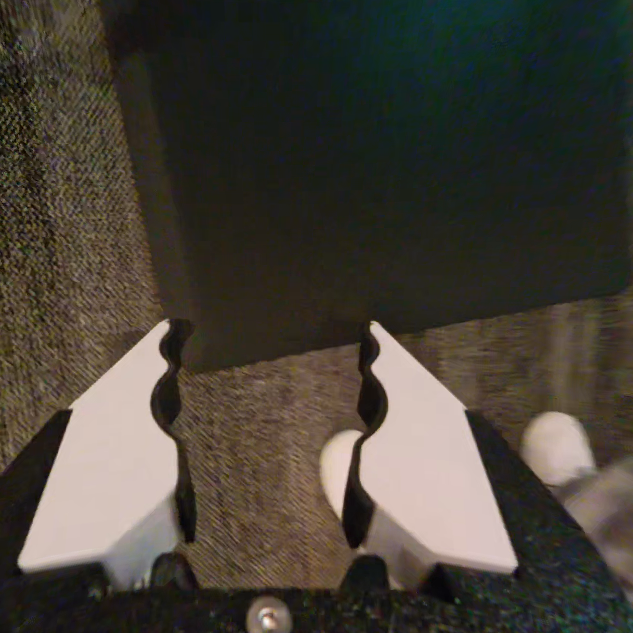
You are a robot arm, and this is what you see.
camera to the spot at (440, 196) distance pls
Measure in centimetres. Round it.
Around 63 cm.

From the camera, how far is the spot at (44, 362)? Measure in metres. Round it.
Around 0.44 m.

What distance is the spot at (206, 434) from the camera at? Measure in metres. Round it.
Around 0.51 m.

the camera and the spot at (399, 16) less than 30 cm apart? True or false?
False.

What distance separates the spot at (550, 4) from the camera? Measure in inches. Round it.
Around 27 in.

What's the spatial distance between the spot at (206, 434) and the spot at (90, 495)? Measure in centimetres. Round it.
Around 48 cm.

